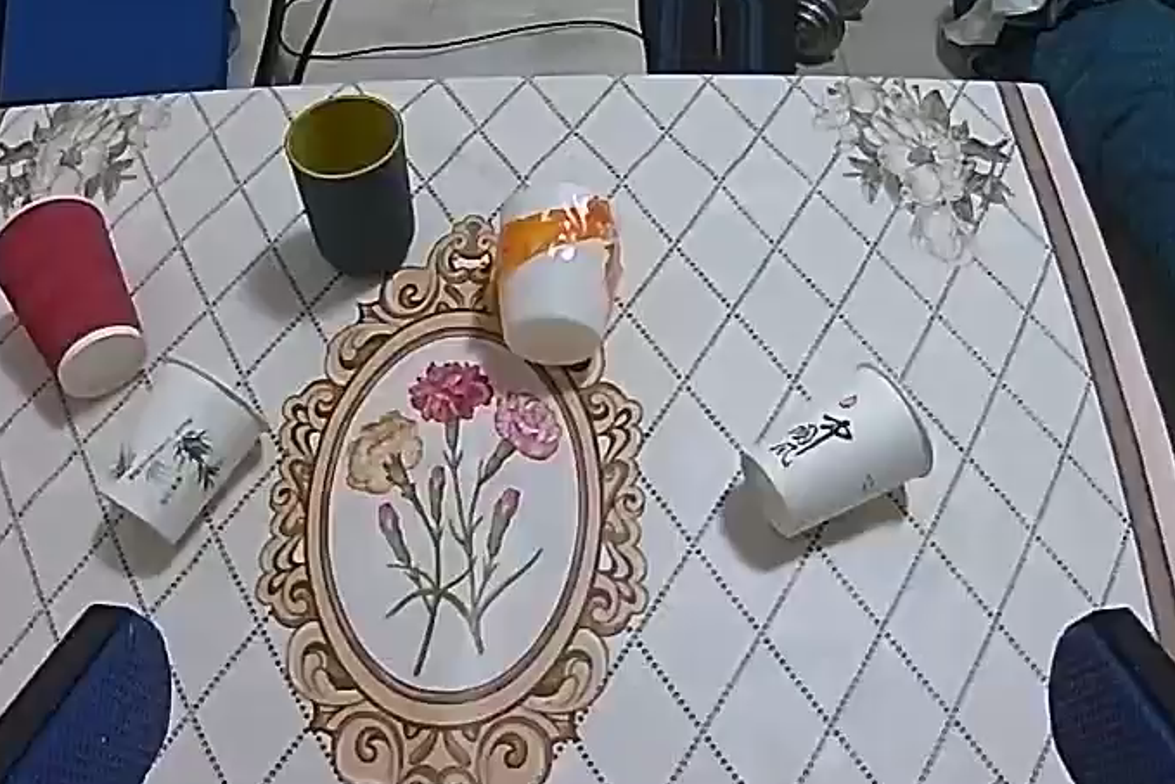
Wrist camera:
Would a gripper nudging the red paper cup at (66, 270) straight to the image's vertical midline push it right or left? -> right
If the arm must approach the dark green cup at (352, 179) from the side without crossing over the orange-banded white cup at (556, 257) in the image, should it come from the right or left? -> left
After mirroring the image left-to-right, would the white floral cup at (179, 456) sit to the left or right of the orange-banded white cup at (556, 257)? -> right
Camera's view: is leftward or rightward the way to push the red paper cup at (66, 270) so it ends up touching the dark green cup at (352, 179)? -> rightward
